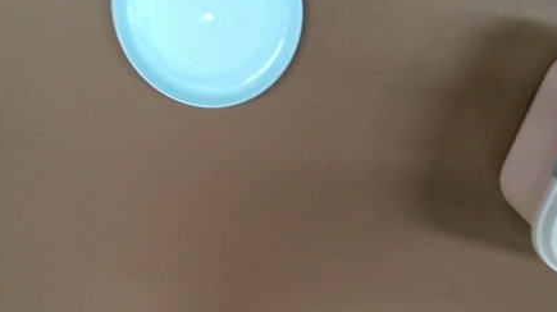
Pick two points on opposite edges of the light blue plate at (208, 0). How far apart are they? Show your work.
Physical size ≈ 18.4 cm
Edges: (112, 6), (301, 6)
Size in the image = 301 - 112 = 189 px
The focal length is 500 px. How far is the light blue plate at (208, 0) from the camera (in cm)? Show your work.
Depth = focal length · physical size / size in the image = 500 · 18.4 / 189 = 48.7 cm
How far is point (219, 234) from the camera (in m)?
0.605
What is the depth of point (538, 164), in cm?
49.5
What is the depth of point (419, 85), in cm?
54.5
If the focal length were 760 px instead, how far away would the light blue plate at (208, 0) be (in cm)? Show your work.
Depth = focal length · physical size / size in the image = 760 · 18.4 / 189 = 74.0 cm
